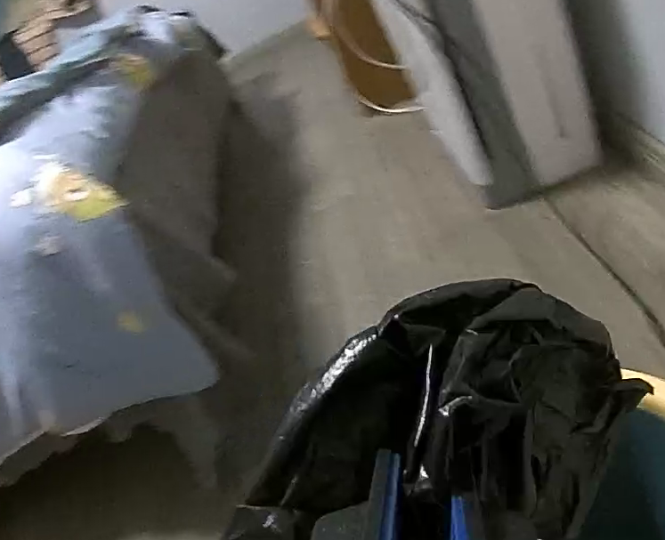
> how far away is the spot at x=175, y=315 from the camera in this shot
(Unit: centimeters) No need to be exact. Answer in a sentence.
The camera is separated from the spot at x=175, y=315 by 65 centimeters.
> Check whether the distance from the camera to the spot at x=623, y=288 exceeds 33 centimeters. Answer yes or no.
Yes
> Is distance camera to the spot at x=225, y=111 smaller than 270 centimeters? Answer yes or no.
Yes
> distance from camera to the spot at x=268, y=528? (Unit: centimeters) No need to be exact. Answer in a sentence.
The estimated depth of the spot at x=268, y=528 from the camera is 11 centimeters.
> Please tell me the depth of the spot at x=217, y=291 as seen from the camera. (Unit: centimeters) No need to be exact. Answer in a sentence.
The depth of the spot at x=217, y=291 is 93 centimeters.
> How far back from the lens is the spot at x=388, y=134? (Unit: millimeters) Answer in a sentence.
In this image, the depth of the spot at x=388, y=134 is roughly 1356 millimeters.
